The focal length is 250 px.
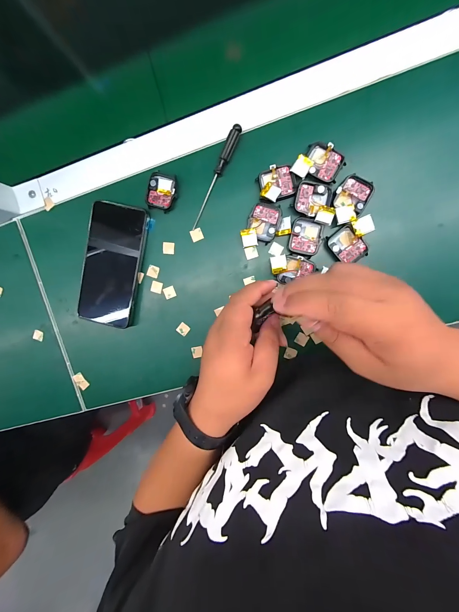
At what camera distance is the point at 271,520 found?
18.3cm

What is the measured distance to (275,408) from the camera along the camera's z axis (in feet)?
0.89

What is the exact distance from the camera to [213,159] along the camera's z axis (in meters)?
0.32

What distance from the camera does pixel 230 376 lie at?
0.22m

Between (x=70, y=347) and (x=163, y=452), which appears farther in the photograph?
(x=70, y=347)

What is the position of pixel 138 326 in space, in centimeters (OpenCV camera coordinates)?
(-13.2, 3.0, 35.9)

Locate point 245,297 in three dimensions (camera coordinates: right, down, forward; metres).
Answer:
(0.015, -0.008, 0.225)

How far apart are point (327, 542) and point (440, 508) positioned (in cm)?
7.5

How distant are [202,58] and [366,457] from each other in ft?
1.53

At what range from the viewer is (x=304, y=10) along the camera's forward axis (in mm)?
287

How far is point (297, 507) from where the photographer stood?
18.3cm

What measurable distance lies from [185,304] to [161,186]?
0.16 metres

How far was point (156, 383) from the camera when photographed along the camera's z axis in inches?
14.22

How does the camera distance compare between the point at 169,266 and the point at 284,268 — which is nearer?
the point at 284,268

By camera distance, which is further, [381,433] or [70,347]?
[70,347]

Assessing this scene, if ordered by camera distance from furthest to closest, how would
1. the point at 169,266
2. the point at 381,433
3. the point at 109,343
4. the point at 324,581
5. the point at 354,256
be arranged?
the point at 109,343
the point at 169,266
the point at 354,256
the point at 381,433
the point at 324,581

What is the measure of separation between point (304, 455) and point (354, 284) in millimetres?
156

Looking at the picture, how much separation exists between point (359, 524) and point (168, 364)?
0.27 metres

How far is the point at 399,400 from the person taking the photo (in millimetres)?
243

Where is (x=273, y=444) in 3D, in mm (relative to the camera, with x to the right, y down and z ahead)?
(43, 134, 239)

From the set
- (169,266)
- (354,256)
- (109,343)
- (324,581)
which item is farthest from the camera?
(109,343)

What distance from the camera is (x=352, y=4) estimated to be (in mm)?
284

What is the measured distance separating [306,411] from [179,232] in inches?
10.47
